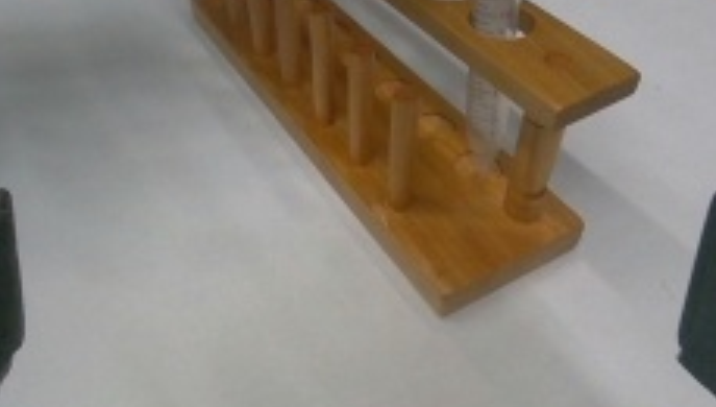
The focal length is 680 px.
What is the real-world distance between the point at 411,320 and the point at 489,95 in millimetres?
89

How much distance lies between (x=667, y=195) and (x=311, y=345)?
167 millimetres

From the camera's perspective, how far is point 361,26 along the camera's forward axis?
36.3 cm

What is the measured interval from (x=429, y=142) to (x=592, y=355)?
107 mm

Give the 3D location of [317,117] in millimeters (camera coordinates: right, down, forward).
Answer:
(-19, -39, 308)

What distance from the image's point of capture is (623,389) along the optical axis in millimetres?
243

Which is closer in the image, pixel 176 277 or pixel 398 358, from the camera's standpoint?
pixel 398 358

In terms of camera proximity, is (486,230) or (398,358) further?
(486,230)

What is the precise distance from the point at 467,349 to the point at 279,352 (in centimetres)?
6.7

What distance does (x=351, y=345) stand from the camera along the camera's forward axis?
251 mm

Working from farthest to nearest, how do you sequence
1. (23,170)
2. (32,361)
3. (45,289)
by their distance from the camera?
(23,170) → (45,289) → (32,361)

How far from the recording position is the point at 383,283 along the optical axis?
27.0cm

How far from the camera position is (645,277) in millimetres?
275

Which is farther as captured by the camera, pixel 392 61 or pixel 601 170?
pixel 392 61

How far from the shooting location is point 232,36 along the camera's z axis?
35.6cm

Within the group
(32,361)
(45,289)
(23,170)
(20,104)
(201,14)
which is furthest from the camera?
(201,14)

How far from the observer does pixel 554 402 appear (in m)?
0.240

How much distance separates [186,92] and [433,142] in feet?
0.442

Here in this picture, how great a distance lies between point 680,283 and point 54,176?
10.56 inches

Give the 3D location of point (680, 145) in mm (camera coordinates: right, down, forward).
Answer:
(145, -27, 325)

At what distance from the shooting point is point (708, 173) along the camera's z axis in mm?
313

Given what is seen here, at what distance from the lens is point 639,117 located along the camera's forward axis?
33.8cm

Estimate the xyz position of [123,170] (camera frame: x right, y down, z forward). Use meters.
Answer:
(-0.110, -0.015, 0.308)
